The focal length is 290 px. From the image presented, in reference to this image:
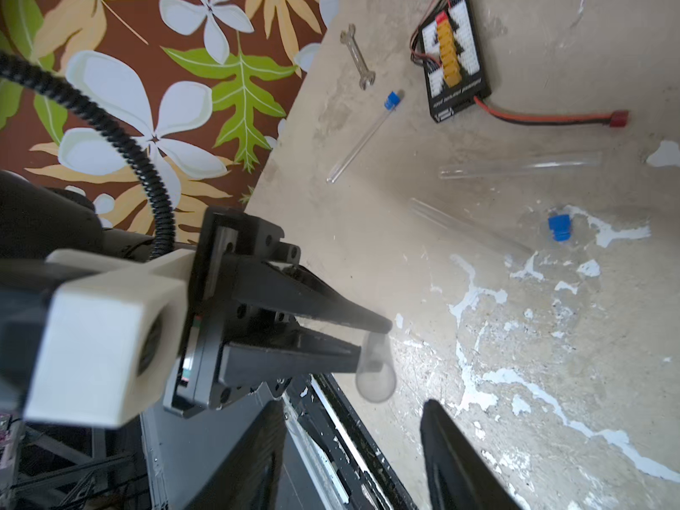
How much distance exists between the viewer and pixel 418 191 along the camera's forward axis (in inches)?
14.23

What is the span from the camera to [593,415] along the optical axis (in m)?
0.221

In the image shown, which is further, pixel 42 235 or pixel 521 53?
pixel 521 53

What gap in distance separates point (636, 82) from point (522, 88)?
0.296 feet

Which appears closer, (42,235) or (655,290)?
(42,235)

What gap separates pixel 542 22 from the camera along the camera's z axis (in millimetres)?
294

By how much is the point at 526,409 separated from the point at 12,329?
0.323m

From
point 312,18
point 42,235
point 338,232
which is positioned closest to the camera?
point 42,235

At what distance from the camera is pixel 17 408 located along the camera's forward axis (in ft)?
0.216

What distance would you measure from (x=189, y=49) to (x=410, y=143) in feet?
1.395

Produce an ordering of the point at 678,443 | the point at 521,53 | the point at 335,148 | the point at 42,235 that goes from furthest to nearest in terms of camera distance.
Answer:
the point at 335,148 > the point at 521,53 > the point at 678,443 > the point at 42,235

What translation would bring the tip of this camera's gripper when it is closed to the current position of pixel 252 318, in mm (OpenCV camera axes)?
(-50, -20, 56)

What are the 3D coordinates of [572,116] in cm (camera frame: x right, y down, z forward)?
(21.9, -12.1, 26.0)

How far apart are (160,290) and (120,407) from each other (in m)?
0.029

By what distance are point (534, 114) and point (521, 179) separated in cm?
6.4

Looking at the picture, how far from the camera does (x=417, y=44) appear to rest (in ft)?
1.288

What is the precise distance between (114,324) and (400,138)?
389 millimetres

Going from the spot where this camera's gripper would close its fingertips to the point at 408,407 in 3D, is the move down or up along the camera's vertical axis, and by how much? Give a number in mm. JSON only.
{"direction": "down", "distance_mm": 113}

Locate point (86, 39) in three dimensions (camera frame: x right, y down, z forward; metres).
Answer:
(-0.374, -0.297, 0.434)

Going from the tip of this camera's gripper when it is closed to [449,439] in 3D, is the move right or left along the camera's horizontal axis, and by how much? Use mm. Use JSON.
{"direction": "right", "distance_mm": 25}

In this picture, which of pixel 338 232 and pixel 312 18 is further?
pixel 312 18

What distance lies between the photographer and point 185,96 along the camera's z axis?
0.538 metres

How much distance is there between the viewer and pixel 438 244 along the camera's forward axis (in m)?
0.332

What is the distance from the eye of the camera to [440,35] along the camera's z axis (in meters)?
0.349

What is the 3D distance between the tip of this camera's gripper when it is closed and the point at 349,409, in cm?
32.1

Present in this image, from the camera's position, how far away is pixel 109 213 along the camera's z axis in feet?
1.835

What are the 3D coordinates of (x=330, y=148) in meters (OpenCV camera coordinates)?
(-0.015, -0.171, 0.492)
